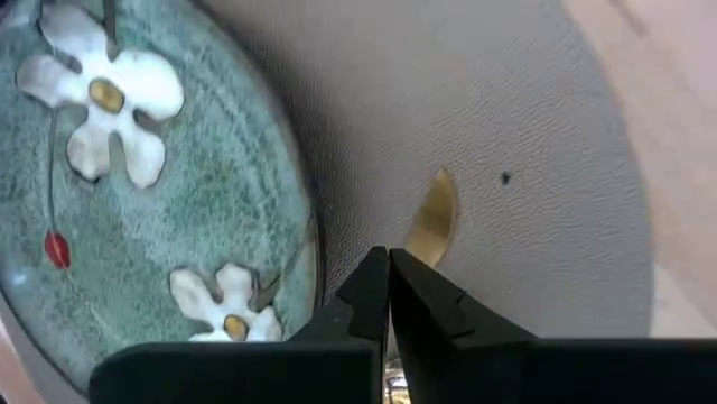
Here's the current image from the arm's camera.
- Depth reading at the plate at (147, 178)? Roughly is fine.
- About 16 cm
- Depth reading at the mat at (492, 134)? Roughly is fine.
- About 12 cm
- Depth reading at the spot at (644, 350)? Roughly is fine.
- About 3 cm
- Depth reading at the spot at (84, 247)? Roughly is fine.
- About 17 cm
- Depth reading at the spot at (304, 64)? Roughly is fine.
- About 14 cm
